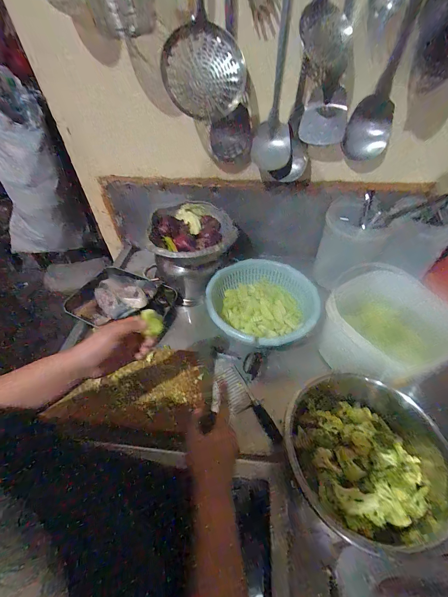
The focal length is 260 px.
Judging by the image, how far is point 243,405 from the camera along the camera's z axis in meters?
0.55

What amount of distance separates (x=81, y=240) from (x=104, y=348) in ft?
4.79

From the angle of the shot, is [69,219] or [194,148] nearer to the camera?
[194,148]

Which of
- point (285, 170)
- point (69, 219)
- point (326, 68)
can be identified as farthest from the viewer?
point (69, 219)

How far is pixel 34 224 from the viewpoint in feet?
4.64

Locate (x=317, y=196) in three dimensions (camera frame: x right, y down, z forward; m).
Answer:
(0.273, -0.297, 0.742)

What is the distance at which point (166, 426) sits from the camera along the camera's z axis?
503 millimetres

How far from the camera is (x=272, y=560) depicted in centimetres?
38.2

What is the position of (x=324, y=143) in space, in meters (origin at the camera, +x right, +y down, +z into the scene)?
(0.245, -0.378, 0.623)

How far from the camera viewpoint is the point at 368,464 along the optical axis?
445 mm

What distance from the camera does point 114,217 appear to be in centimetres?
85.0

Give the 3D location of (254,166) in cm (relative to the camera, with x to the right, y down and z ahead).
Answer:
(8.2, -35.4, 68.5)

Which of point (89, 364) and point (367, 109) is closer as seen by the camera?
point (89, 364)

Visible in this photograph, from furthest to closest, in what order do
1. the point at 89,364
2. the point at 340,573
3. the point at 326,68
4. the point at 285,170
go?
the point at 285,170 > the point at 326,68 > the point at 340,573 > the point at 89,364

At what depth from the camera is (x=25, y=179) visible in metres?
1.14

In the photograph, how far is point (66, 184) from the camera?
1211mm

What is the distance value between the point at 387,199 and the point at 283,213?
27.1cm

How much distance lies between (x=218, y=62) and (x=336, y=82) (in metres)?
0.26

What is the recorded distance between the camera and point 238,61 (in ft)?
1.77

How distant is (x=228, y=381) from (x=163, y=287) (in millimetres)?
307

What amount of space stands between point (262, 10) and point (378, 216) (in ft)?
1.67

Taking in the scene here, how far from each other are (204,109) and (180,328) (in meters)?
0.57

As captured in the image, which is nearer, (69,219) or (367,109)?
(367,109)
